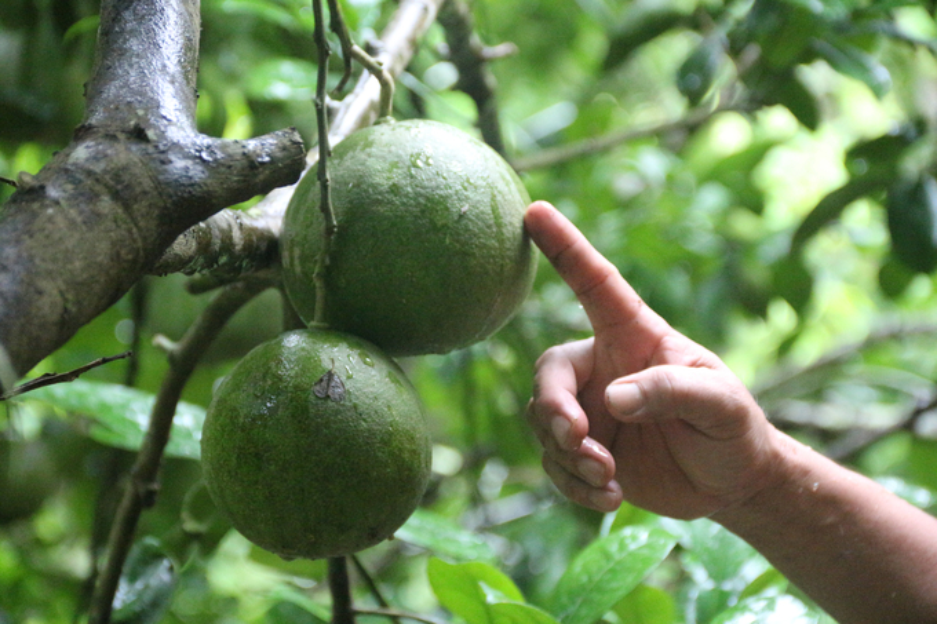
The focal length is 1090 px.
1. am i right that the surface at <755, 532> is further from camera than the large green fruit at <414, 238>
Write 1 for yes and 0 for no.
1
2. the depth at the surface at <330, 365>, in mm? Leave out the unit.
520
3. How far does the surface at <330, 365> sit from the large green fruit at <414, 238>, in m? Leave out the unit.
0.08
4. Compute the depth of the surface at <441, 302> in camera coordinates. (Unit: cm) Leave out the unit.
55
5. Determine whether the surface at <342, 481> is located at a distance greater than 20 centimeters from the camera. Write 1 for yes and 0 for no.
1
